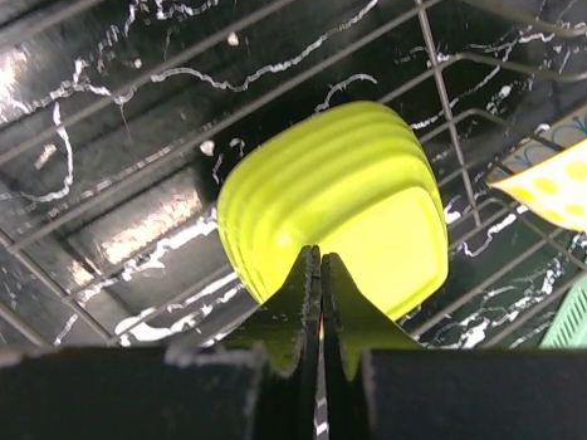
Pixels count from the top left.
[request] How far away does the spot at pixel (x=521, y=113) sit from the point where this was shot?
[reply] Close to 28.6 cm.
[request] Estimate the camera's range to the spot at pixel (x=316, y=208).
[reply] It's 18.2 cm away.
[request] Distance of the spot at pixel (x=454, y=191) from the lens?
[reply] It's about 29.4 cm away.
[request] Looking at this photo, what's the depth of the spot at pixel (x=334, y=125)?
[reply] Around 20.1 cm.
